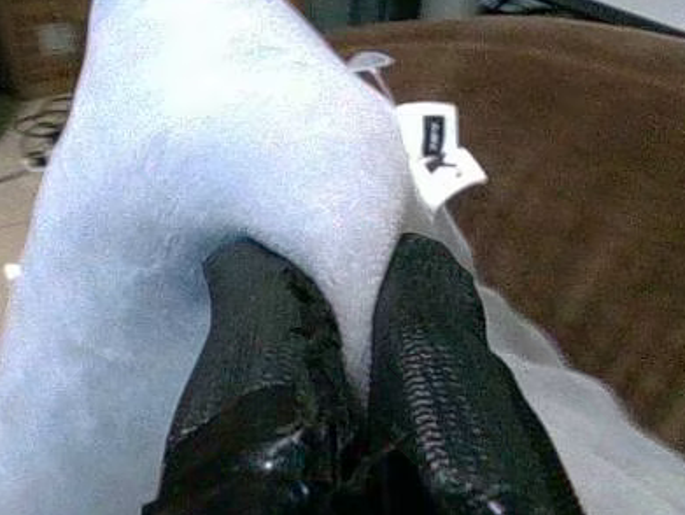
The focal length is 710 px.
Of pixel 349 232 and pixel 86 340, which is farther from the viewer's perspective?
pixel 86 340

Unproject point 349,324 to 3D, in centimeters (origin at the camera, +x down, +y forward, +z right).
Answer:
(0.7, 7.7, 0.1)

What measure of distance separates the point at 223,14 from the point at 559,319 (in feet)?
1.526

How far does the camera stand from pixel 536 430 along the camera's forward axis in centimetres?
6.7

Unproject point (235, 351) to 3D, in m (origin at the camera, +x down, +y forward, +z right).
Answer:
(0.009, 0.070, -0.011)

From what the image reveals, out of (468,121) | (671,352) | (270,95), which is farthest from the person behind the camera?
(468,121)

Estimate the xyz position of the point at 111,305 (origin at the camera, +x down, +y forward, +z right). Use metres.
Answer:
(0.007, 0.104, -0.034)

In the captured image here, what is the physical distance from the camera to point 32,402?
0.114 metres

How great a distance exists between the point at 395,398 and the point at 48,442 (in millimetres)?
73

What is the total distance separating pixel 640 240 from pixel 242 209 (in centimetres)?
47.5

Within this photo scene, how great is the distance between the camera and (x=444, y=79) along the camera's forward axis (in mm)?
637

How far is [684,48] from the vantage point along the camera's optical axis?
1.839 feet

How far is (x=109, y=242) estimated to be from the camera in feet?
0.348

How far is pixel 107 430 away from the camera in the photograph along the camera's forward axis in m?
0.110

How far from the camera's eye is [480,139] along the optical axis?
0.610 metres

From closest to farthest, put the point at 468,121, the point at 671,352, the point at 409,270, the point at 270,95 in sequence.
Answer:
the point at 409,270, the point at 270,95, the point at 671,352, the point at 468,121

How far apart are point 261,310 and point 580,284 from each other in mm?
498

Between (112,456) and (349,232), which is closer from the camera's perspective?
(349,232)

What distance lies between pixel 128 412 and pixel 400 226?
53 millimetres

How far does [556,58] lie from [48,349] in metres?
0.560

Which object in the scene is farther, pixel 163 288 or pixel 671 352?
pixel 671 352

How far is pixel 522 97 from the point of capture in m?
0.593

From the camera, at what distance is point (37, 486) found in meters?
0.117
